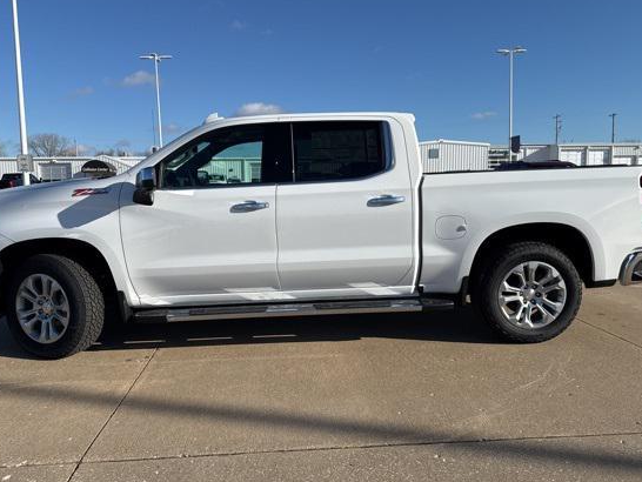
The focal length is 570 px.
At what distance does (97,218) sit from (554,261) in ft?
12.8

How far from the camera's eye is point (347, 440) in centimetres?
332

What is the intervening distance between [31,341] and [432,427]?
3.41 metres

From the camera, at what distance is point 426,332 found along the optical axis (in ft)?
18.2

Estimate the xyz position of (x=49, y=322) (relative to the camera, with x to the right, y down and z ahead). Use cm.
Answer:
(-230, 69, 471)

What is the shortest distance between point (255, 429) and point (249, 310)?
52.9 inches

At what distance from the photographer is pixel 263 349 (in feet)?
16.4

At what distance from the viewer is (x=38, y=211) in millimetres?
4569

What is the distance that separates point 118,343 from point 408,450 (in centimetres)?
317

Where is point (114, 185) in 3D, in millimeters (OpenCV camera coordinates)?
(-1719, -465, 4666)

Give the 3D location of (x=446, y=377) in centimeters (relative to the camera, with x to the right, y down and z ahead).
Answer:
(94, 104, 430)

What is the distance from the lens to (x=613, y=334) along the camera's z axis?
5397mm

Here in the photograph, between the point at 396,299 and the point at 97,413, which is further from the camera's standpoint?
the point at 396,299

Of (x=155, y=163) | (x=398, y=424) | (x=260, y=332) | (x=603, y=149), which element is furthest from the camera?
(x=603, y=149)

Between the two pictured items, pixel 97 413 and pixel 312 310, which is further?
pixel 312 310

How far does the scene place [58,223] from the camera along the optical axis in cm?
455

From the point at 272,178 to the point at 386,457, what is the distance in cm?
254

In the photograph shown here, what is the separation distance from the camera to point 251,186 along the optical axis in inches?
187

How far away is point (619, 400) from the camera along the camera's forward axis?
12.6 feet

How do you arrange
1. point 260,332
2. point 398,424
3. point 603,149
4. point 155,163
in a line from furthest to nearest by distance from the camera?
point 603,149 > point 260,332 > point 155,163 > point 398,424

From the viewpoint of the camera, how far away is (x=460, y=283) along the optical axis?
16.3ft

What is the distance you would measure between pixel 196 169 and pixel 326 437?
2542 millimetres
